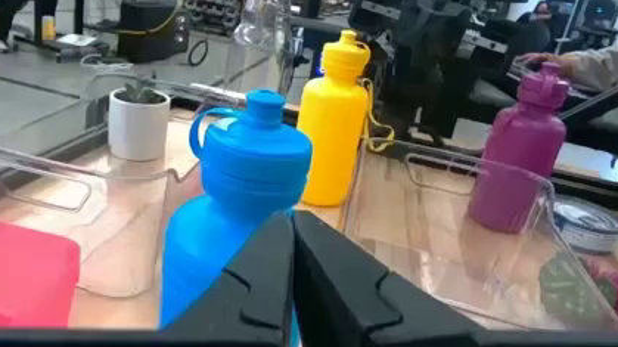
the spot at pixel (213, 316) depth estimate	61 mm
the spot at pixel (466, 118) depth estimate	1114 mm
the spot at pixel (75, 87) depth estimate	3487 mm
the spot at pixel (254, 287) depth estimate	70 mm
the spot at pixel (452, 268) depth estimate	492 mm
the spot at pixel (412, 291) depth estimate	72 mm
